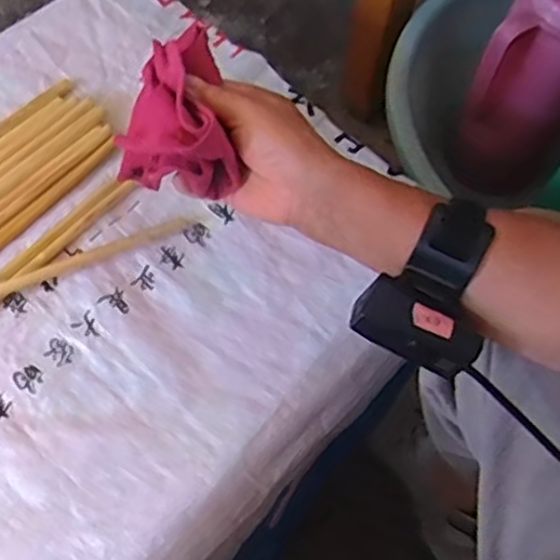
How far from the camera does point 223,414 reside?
515 millimetres

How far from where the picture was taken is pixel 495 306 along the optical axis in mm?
403

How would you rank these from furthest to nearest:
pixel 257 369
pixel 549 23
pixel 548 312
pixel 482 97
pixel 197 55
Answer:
pixel 482 97 → pixel 549 23 → pixel 257 369 → pixel 197 55 → pixel 548 312

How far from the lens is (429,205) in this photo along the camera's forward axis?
410 mm

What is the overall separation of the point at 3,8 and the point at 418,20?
61.7cm

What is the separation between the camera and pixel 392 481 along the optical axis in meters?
0.738

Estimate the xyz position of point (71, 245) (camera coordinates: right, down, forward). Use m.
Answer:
(-0.166, -0.027, 0.573)

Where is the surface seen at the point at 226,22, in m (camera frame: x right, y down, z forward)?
(-0.079, -0.376, 1.061)

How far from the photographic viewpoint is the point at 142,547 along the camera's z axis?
466 mm

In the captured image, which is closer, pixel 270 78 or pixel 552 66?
pixel 270 78

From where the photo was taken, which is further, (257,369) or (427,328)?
(257,369)

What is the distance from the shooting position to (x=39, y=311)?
21.54 inches

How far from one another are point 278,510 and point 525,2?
1.692ft

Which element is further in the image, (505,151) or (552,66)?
(505,151)

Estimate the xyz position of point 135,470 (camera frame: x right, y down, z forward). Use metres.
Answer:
(-0.100, 0.132, 0.497)

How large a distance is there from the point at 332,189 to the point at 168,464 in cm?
22.4

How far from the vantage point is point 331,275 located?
56.2 centimetres

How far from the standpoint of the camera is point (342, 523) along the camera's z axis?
2.389 feet

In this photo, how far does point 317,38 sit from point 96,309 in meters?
0.696

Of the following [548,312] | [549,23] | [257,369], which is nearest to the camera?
[548,312]

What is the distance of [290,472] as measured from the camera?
0.528 m

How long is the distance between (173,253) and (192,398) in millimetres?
121

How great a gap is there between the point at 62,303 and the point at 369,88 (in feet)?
1.812
